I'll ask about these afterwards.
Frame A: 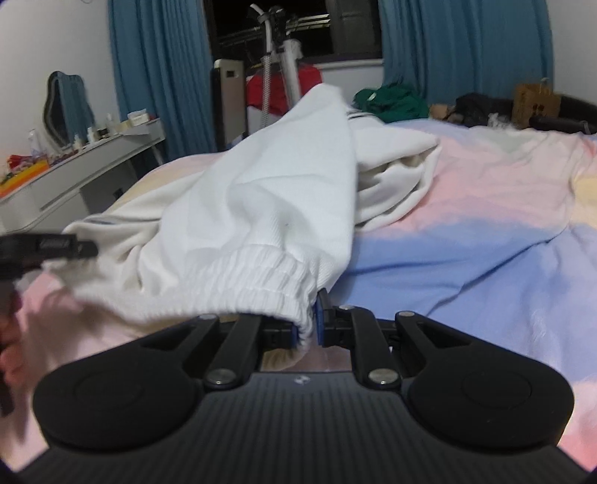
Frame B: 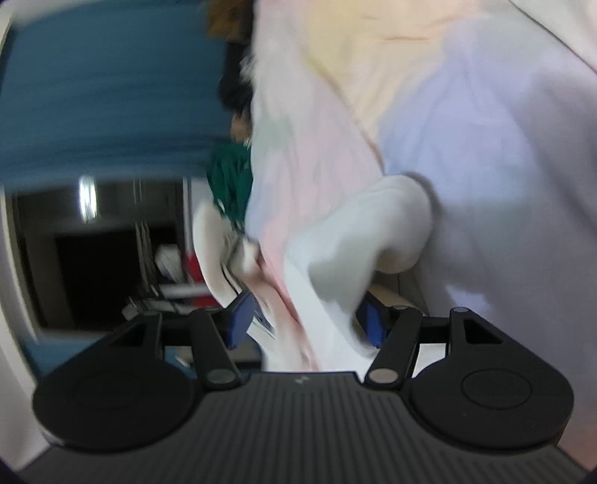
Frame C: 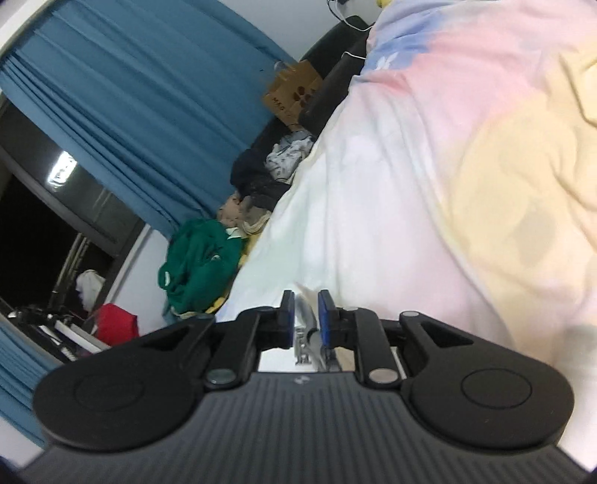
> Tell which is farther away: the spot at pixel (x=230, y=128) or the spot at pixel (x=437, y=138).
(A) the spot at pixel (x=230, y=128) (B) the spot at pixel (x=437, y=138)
(A)
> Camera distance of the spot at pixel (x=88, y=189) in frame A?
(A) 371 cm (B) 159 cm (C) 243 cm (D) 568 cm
(B)
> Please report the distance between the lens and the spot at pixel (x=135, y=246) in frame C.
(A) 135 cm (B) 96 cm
(A)
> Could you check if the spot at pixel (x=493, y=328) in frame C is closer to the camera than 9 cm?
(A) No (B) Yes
(A)
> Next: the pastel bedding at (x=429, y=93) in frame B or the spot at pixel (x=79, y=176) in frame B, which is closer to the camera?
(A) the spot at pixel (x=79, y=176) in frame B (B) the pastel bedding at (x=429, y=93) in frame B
(B)
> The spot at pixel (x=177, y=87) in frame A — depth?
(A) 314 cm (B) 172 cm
(B)
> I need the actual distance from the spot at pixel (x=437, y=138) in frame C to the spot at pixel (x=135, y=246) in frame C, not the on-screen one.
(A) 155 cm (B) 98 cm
(A)
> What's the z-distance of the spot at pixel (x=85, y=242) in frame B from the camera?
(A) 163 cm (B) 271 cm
(A)
